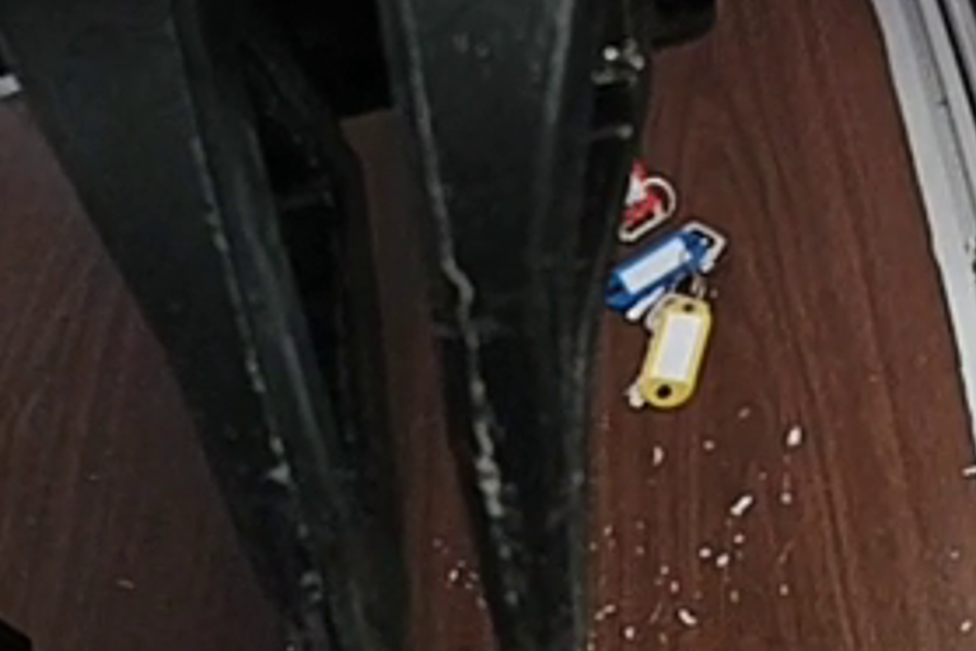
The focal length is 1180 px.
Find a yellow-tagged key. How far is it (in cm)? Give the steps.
Pixel: (683, 316)
Opposite edges: (658, 407), (689, 299)
Apparent size = √((689 − 658)² + (407 − 299)²) = 112 px
True size ≈ 4.7 cm
Distance = focal length × true size / apparent size = 1180 × 4.7 / 112 = 49.5 cm
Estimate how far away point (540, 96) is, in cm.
8.8
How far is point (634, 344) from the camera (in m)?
0.481
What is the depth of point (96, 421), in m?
0.573
